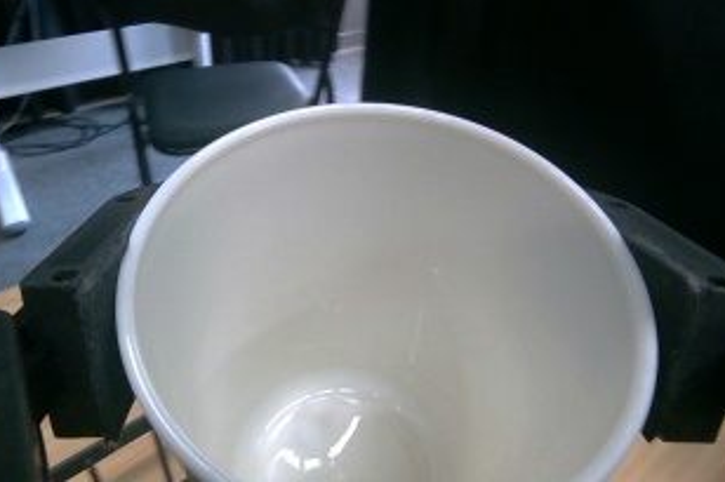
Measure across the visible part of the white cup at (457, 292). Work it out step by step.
Real span ≈ 7.3 cm
Endpoints: (118, 292), (646, 292)
Span in the image = 646 - 118 = 528 px
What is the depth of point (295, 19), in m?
0.935
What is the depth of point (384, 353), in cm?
11.8
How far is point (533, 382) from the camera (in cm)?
8.5
